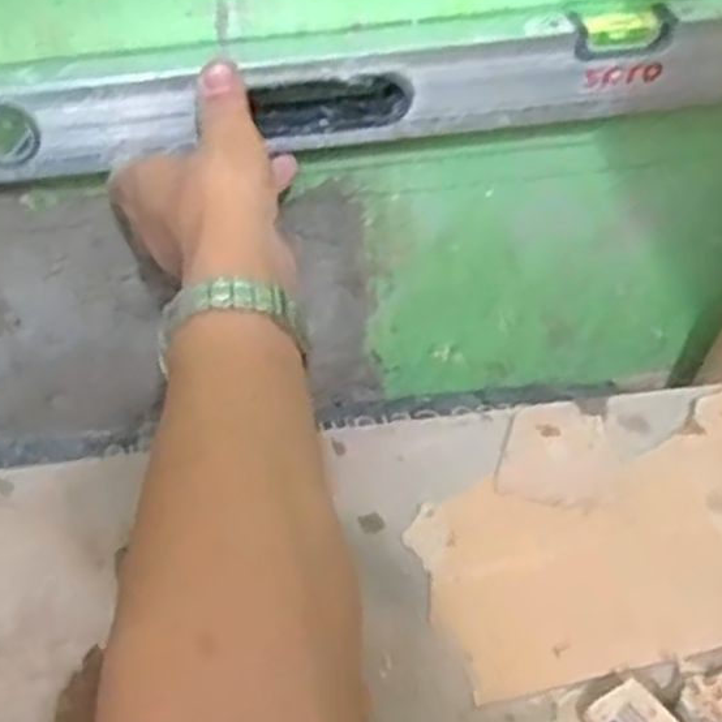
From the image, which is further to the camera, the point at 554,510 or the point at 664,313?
the point at 664,313

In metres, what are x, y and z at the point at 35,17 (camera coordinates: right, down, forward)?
(-0.162, -0.170, 0.496)

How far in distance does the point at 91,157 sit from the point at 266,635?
33.3 cm

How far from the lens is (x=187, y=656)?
26.5cm

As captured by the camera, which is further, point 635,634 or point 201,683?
point 635,634

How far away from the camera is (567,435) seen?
0.540 metres

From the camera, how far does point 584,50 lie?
0.554 metres

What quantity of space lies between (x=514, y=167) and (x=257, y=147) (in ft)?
0.664

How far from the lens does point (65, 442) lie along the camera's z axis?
51.9 cm

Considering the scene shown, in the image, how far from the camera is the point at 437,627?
1.449ft

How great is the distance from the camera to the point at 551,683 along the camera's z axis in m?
0.429

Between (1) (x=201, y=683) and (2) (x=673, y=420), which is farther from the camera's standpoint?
(2) (x=673, y=420)

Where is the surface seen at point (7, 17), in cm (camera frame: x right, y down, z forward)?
(-17.6, -17.0, 49.6)

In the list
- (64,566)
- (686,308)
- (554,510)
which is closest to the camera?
(64,566)

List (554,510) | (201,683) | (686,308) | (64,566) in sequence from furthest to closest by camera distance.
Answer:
(686,308) > (554,510) > (64,566) > (201,683)

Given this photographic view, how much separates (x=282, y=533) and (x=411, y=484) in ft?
0.679

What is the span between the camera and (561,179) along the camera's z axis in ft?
2.084

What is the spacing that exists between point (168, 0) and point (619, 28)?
0.234 meters

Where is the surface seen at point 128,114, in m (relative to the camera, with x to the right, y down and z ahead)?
(-0.120, -0.126, 0.516)

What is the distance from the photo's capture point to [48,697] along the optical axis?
1.286 feet

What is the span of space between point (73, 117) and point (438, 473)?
259 mm

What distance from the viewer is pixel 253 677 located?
0.267 meters

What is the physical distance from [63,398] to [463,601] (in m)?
0.343
